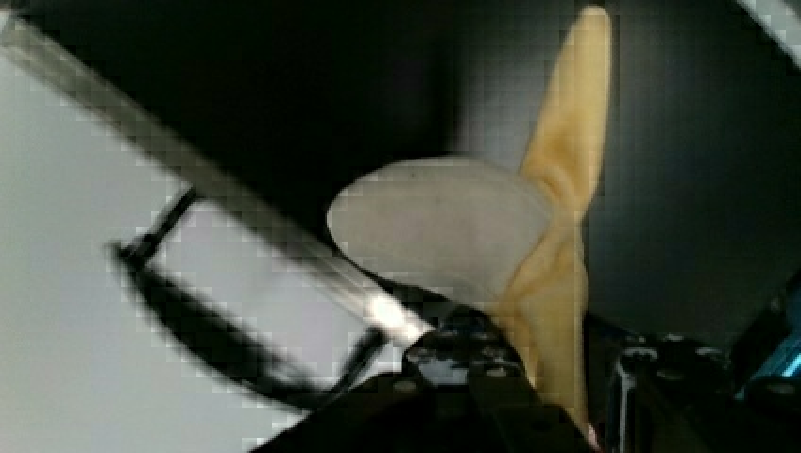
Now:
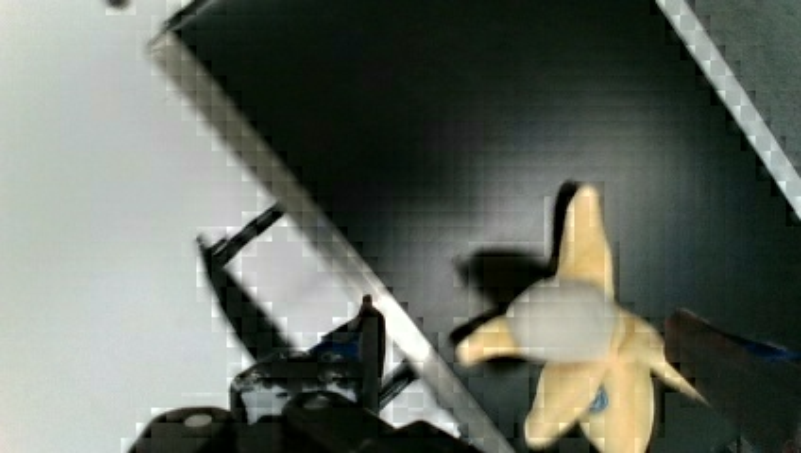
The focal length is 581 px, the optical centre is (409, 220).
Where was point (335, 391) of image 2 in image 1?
on the gripper
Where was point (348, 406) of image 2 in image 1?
on the gripper
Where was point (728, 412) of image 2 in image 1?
on the gripper
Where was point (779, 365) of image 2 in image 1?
on the gripper
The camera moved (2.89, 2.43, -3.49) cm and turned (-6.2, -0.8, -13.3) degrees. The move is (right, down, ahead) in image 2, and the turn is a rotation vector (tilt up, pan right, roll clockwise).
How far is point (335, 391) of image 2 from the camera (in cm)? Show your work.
In image 1: it moves with the camera, so can't triangulate
Depth by eye ≈ 10.7 cm
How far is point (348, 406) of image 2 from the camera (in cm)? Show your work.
In image 1: it moves with the camera, so can't triangulate
Depth by eye ≈ 10.2 cm
